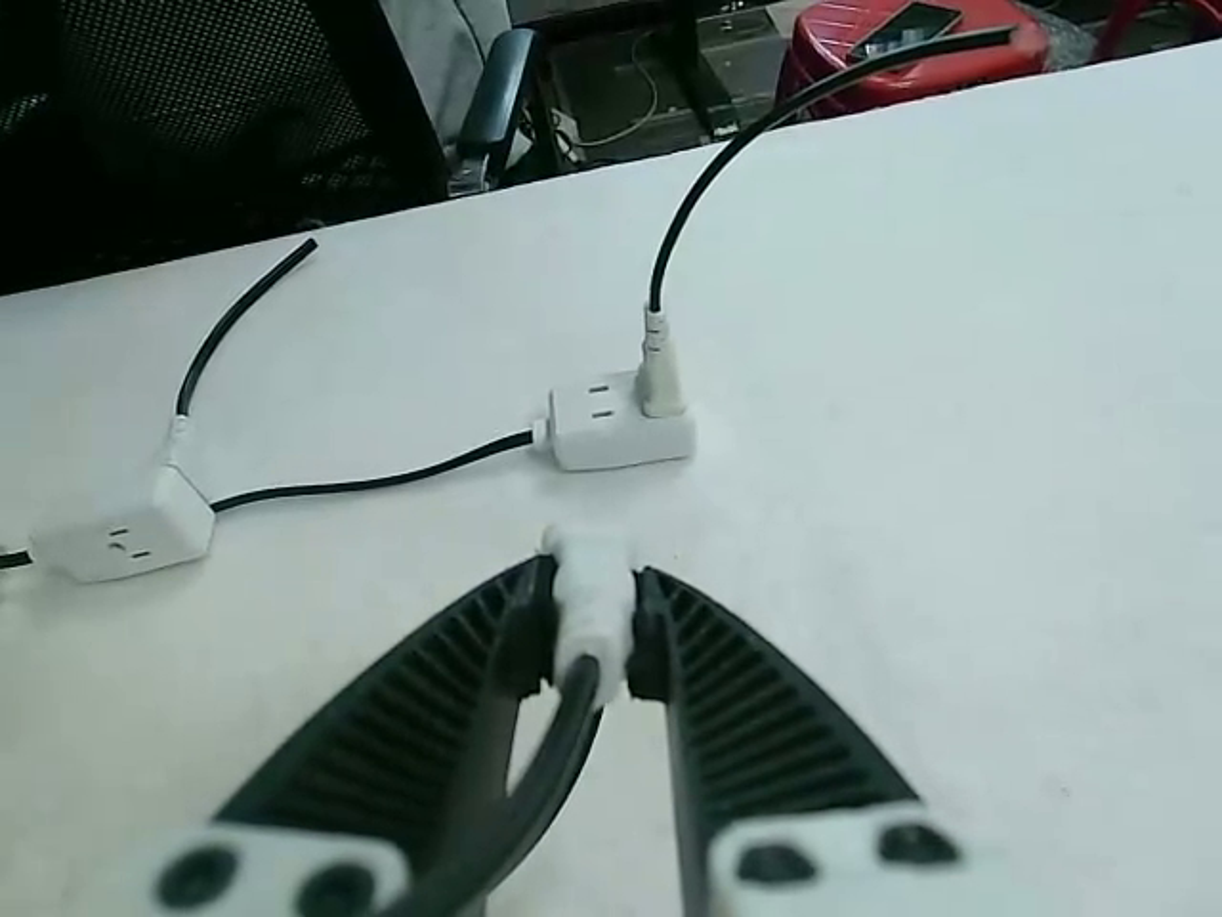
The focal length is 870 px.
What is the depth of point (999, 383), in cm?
29.6
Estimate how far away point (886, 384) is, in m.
0.303
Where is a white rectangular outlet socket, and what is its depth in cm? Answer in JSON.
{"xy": [608, 436], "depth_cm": 28.6}
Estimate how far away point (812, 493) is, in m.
0.280
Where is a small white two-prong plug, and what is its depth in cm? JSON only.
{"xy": [589, 562], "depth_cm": 12.9}
